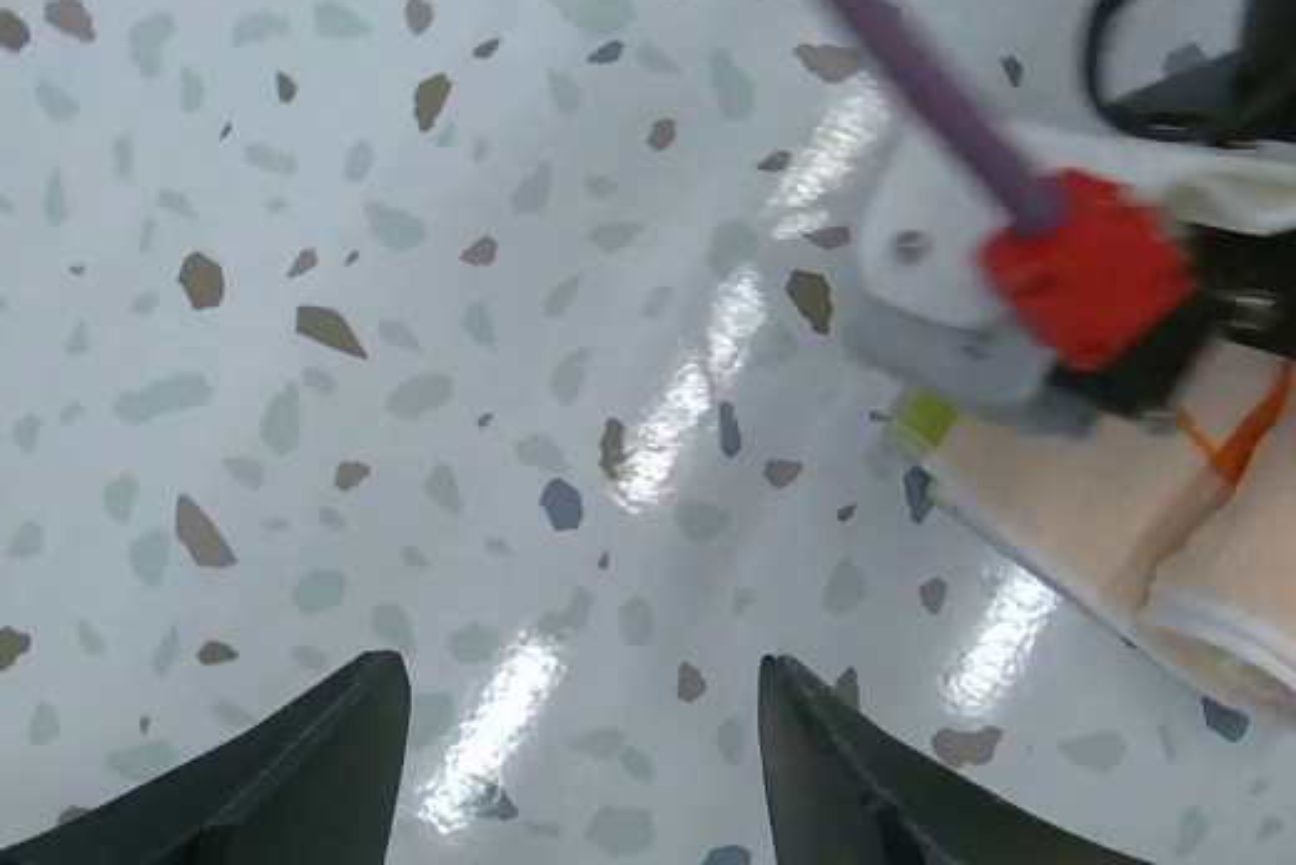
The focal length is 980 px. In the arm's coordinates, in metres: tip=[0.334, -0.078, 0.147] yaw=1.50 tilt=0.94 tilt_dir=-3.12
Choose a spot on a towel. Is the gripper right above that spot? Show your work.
Towel: pixel (1242, 542)
Where the gripper would land: (657, 641)
Gap right in the picture ~ 0.151 m
Gap up in the picture ~ 0.028 m
Picture right, in the arm's axes = (cos(yaw), sin(yaw)) = (cos(1.50), sin(1.50)) = (0.071, 0.997)
Picture up, in the arm's axes = (-sin(yaw), cos(yaw)) = (-0.997, 0.071)
Move = gap right * picture right + gap up * picture up = 0.151 * (0.071, 0.997) + 0.028 * (-0.997, 0.071) = (-0.017, 0.153) m
Target = tip + move = (0.334, -0.078) + (-0.017, 0.153) = (0.317, 0.075) m
Distance to move = sqrt((-0.017)**2 + 0.153**2) = 0.154 m
Lined up (within 0.02 m)? 0.154 >= 0.02, so no
